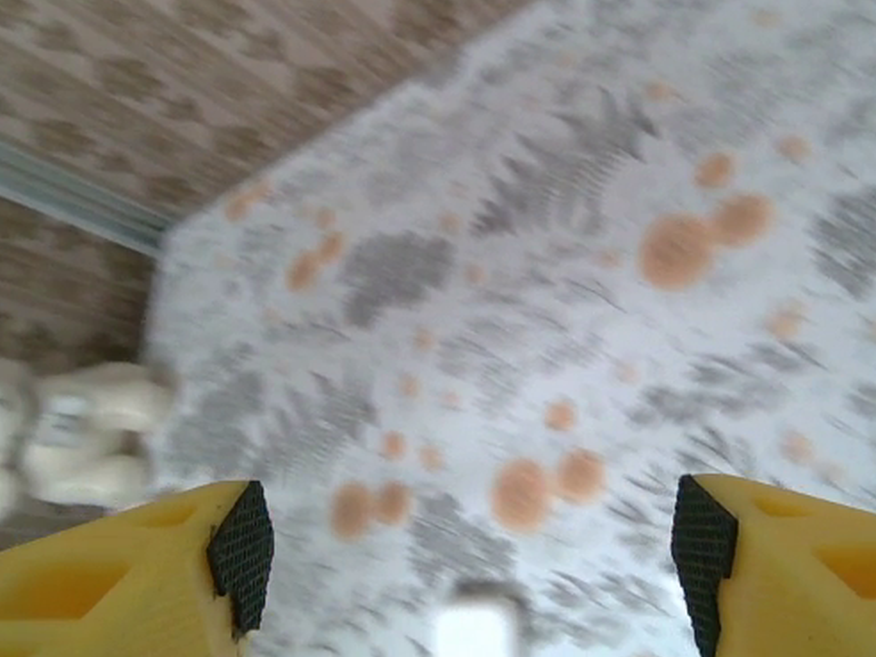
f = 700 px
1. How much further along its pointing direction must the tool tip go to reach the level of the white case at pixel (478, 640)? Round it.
18 centimetres
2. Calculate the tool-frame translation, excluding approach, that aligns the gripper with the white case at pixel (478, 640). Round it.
right: 1 centimetre, then down: 28 centimetres
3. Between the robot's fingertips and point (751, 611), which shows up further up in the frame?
the robot's fingertips
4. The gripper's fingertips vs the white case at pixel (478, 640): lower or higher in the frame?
higher
